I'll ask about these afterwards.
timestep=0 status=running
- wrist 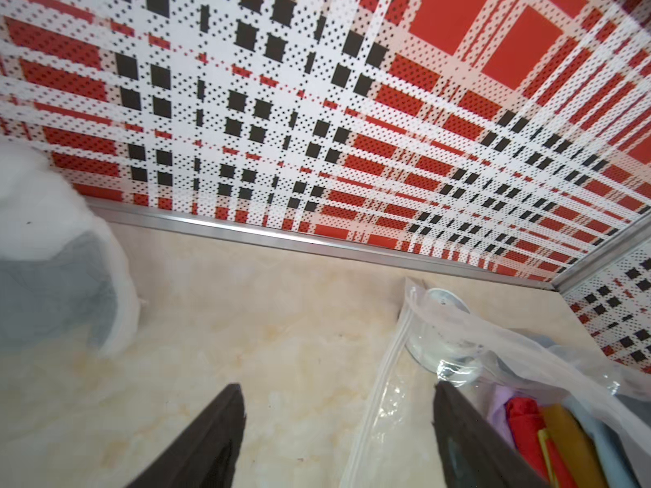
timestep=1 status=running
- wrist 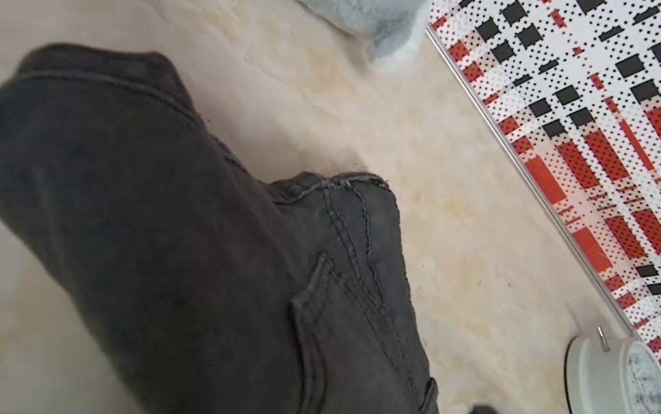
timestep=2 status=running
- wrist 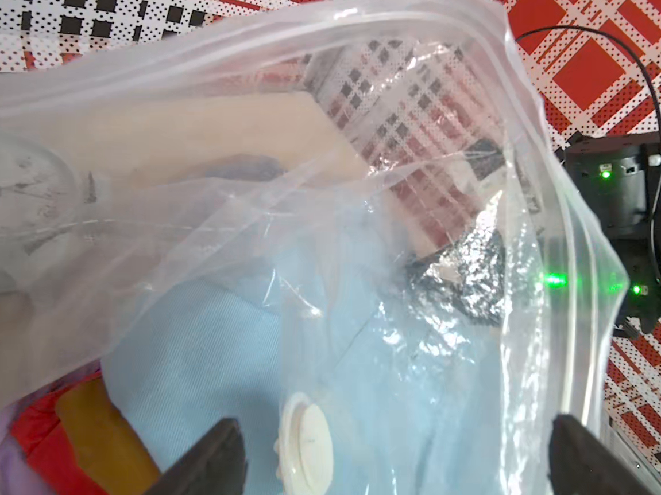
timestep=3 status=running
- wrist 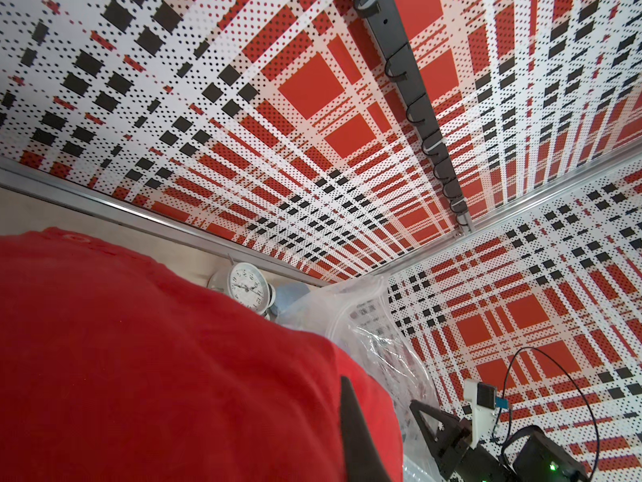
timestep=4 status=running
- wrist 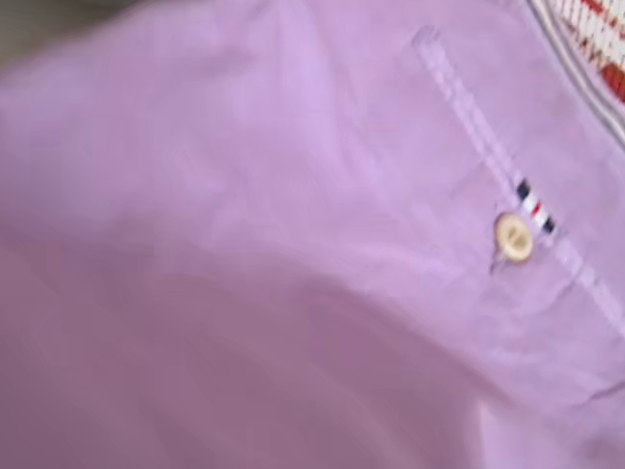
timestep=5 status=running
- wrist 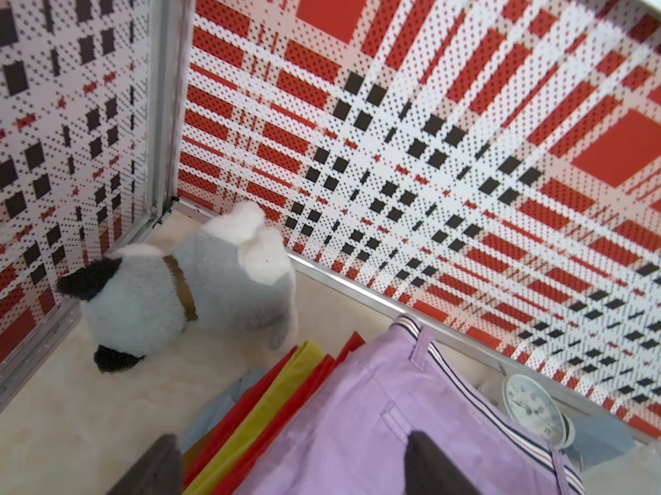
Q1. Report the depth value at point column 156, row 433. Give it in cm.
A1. 32.6 cm.

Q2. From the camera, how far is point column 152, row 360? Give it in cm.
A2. 36.8 cm.

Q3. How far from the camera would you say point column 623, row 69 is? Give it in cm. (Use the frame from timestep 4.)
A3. 62.5 cm.

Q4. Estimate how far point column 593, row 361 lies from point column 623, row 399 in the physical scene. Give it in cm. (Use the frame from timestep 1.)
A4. 3.9 cm.

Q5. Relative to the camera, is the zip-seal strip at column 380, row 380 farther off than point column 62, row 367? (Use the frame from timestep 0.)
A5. Yes.

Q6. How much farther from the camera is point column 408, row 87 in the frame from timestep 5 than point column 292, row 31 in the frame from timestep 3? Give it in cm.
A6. 10.5 cm.

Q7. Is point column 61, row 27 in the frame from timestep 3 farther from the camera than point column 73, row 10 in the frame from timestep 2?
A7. No.

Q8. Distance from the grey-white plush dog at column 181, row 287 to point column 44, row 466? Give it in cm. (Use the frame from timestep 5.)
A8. 19.4 cm.

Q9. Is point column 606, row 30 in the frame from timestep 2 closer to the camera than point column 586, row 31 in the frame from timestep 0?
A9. No.

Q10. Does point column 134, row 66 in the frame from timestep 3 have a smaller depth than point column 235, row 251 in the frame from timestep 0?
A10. Yes.

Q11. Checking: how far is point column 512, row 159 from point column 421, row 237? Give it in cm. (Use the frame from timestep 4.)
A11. 6.3 cm.

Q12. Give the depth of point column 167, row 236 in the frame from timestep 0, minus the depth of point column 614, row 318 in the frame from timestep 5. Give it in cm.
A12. -21.6 cm.

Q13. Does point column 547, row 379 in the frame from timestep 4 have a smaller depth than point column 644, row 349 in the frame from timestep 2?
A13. Yes.

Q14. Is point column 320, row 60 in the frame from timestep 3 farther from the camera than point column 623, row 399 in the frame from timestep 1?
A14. No.

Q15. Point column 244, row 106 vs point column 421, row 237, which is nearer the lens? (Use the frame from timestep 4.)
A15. Point column 244, row 106.

